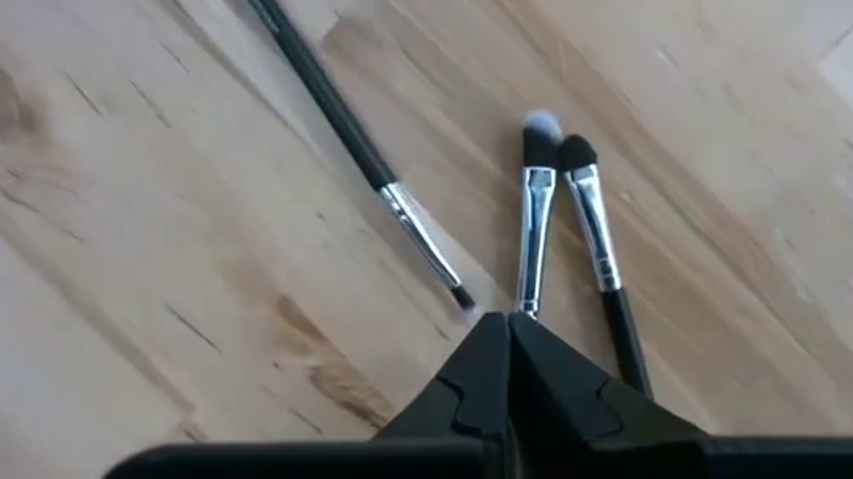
Input: Putting the dark handle at pixel <291, 43> into the spot the thin brush at pixel <541, 130> currently occupies means moving it which way in the image, right or left?
Output: right
Input: To crop the dark handle at pixel <291, 43> out of this picture while leaving the thin brush at pixel <541, 130> in, which edge, right or left, should the crop come from?
Output: left
